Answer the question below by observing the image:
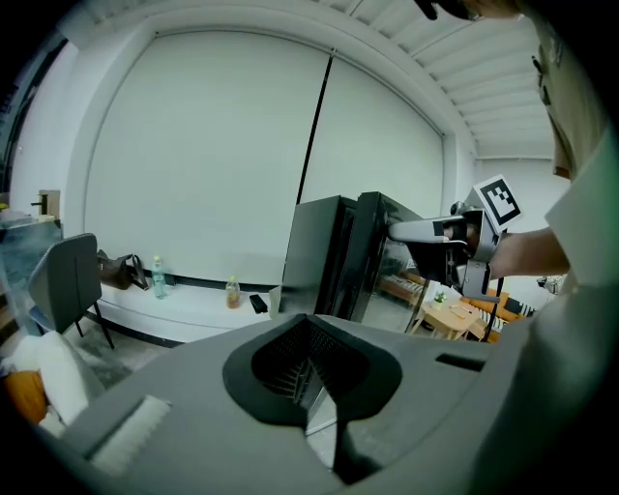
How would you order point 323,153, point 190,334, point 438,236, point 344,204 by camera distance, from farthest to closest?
point 323,153, point 190,334, point 344,204, point 438,236

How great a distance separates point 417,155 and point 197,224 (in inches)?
81.19

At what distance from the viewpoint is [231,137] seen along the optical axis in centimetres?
71.2

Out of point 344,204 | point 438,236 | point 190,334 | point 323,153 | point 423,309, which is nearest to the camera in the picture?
point 438,236

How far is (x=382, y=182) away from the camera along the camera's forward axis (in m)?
1.132

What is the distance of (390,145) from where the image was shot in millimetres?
1087

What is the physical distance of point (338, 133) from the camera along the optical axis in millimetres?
942

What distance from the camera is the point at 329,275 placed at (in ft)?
0.991

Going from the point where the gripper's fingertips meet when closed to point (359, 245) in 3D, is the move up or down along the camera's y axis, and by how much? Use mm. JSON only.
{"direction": "up", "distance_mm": 52}

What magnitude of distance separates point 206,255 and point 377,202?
971mm

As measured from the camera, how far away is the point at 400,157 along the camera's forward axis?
1.143 metres

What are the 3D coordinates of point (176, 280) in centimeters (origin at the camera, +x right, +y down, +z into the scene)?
(-94.1, 26.7, 82.6)

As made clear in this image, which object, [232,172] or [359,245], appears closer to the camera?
[359,245]

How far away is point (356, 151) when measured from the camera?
1010 mm

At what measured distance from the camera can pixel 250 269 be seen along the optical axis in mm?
923

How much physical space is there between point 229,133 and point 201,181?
1.101 feet

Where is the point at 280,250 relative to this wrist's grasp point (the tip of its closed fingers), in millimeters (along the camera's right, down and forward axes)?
(-193, -6, 853)

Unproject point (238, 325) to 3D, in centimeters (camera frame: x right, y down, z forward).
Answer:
(-41.4, 48.9, 76.1)

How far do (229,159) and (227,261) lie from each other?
0.633m

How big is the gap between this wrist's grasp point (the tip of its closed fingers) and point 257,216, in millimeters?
855

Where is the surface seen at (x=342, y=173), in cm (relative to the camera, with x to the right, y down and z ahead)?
(26.3, -52.7, 101.7)

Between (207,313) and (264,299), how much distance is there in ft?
1.254

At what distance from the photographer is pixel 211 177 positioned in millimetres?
728

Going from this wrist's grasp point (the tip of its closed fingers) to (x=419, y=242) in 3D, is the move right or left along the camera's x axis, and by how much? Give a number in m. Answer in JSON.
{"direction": "right", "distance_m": 0.136}

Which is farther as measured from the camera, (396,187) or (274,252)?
(396,187)

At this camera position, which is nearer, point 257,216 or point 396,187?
point 257,216

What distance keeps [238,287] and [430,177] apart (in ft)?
7.162
